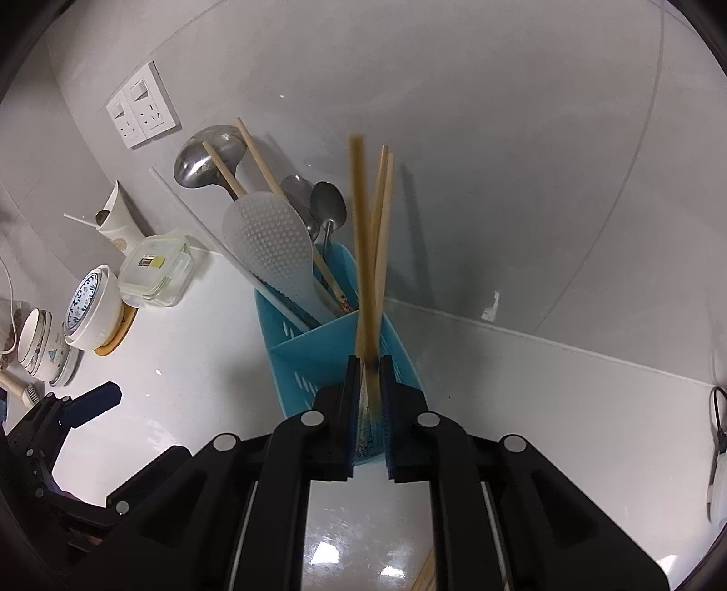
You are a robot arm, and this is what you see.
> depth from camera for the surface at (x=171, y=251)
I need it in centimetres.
38.1 centimetres
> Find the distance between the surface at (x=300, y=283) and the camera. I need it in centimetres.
20.0 centimetres
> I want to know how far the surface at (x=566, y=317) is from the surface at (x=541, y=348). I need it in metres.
0.058 metres
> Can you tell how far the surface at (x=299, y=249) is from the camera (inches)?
7.1 inches
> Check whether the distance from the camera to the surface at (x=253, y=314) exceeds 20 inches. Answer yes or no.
no
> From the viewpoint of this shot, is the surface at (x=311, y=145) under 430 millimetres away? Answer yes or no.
yes
